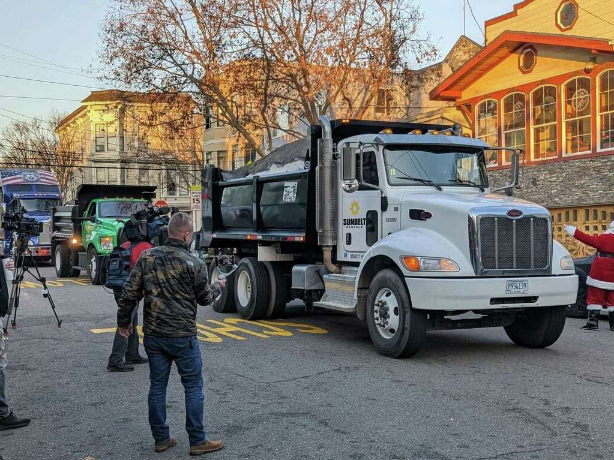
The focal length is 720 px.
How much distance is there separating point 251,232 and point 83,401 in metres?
5.78

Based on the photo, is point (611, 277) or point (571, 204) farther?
point (571, 204)

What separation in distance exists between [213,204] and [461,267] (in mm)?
6681

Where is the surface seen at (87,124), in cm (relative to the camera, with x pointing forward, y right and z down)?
(6078, -1843, -886)

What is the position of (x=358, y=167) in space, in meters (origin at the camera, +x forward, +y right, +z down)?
(9.61, 0.69, -0.84)

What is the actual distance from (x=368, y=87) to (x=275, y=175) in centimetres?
1324

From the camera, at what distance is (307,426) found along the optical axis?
18.8 feet

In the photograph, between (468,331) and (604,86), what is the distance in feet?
39.0

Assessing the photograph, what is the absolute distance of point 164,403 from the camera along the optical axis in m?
5.18

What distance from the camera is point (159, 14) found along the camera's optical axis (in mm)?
23378

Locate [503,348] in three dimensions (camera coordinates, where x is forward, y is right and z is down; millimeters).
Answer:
(9318, 2544, 1533)

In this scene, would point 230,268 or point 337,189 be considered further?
point 230,268

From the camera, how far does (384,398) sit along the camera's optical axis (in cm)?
658

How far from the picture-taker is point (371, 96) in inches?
953

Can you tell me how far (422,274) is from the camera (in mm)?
8086

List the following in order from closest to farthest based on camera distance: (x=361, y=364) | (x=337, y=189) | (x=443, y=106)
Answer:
(x=361, y=364) < (x=337, y=189) < (x=443, y=106)

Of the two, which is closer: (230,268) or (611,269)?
(611,269)

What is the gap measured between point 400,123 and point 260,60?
13614 millimetres

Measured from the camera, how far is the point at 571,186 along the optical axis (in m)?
20.6

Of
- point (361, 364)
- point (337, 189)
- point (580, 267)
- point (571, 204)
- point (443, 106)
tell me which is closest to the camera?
point (361, 364)

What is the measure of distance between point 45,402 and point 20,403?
236 mm

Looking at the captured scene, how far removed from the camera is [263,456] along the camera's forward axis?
5.05m

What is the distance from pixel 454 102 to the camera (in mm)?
25210
